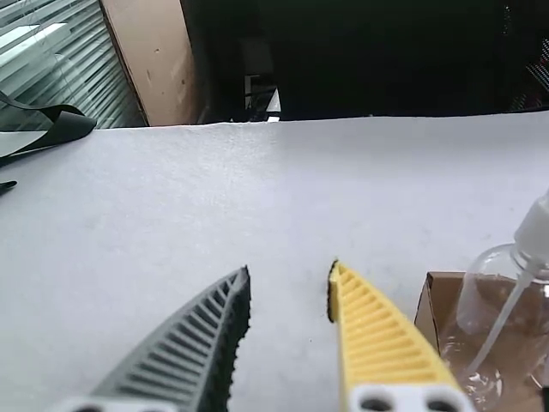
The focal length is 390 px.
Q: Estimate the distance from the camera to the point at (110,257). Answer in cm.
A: Roughly 31.4 cm
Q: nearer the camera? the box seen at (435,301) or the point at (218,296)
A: The point at (218,296)
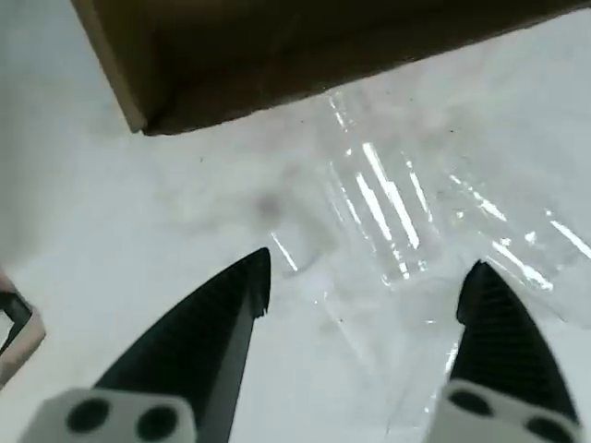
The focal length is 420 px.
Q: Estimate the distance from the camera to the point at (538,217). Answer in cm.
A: Roughly 20.6 cm
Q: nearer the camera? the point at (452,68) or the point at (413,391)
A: The point at (452,68)
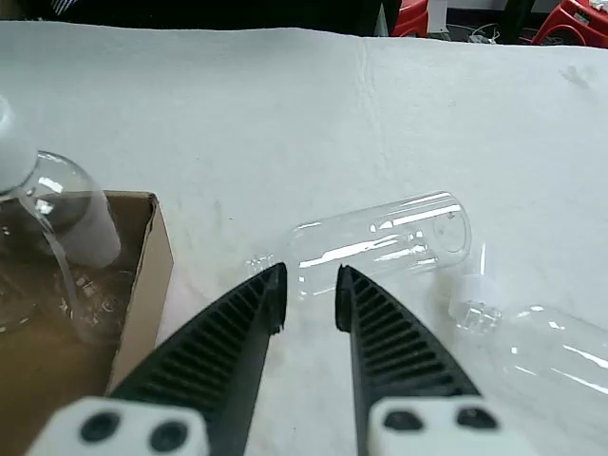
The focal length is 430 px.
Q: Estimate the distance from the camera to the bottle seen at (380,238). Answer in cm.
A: Roughly 24.8 cm
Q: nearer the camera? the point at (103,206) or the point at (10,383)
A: The point at (103,206)
